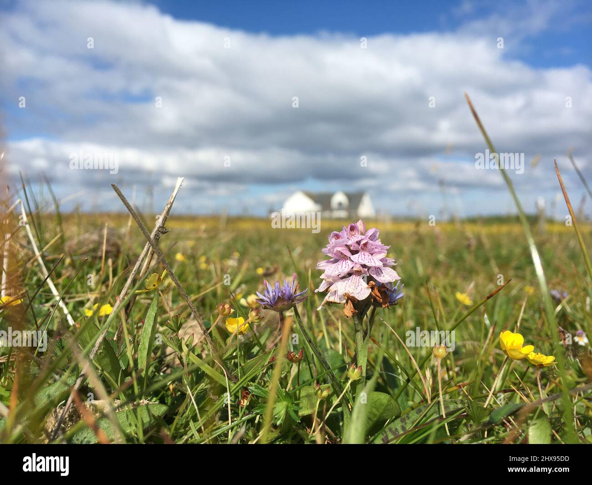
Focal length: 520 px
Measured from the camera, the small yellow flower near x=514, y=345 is 9.7 inches away.
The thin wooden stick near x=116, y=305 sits 8.9 inches from the camera.
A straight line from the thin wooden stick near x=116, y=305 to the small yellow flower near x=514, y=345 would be 7.3 inches long.
